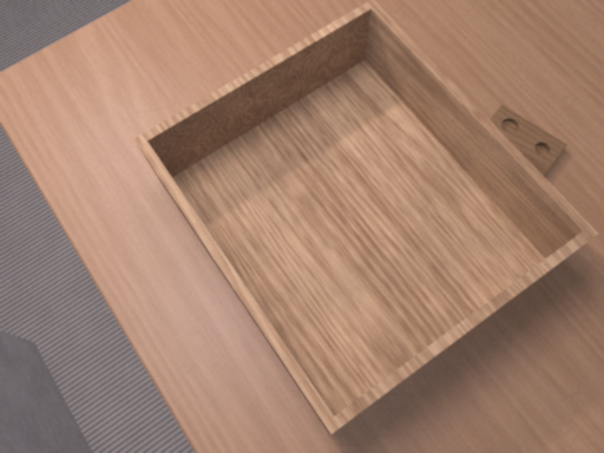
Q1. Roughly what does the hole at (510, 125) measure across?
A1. 1.7 centimetres

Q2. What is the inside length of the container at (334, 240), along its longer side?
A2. 26.3 centimetres

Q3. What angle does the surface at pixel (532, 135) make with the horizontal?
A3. 0 deg

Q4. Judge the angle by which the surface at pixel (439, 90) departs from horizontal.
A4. 89 deg

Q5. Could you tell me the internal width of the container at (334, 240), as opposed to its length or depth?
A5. 23.2 centimetres

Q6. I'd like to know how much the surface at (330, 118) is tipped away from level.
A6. 0 deg

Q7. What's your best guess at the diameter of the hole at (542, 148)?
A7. 1.4 centimetres

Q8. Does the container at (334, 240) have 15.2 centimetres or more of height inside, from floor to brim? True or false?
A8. false

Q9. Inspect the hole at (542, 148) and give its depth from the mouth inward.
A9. 0.6 centimetres

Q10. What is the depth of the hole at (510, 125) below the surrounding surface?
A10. 0.5 centimetres

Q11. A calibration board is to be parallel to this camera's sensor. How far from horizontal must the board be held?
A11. 21 deg

